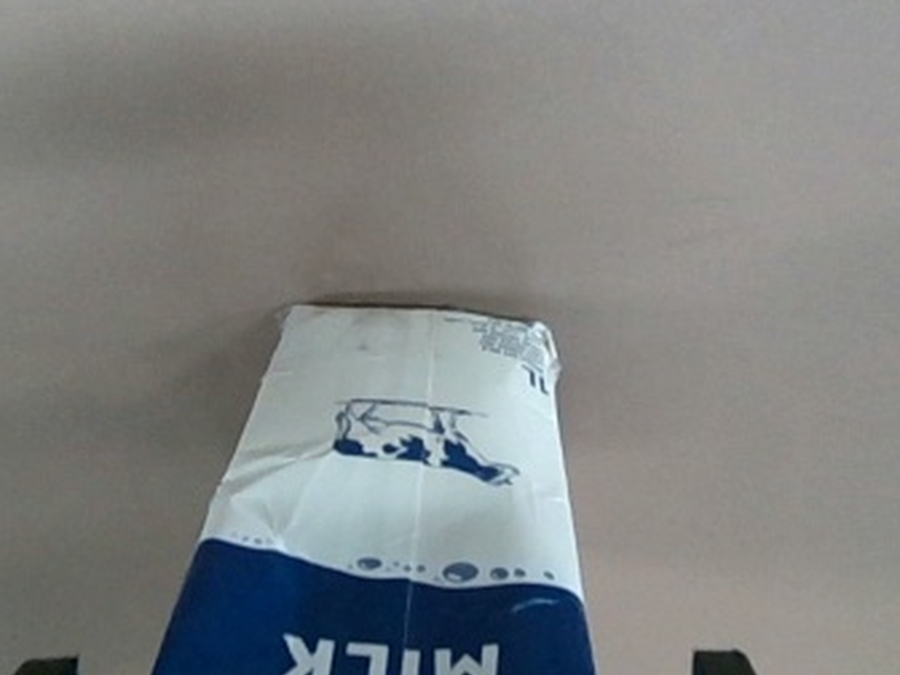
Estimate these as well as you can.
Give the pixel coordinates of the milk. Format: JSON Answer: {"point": [397, 641]}
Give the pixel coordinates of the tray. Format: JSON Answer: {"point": null}
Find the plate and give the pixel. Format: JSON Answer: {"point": null}
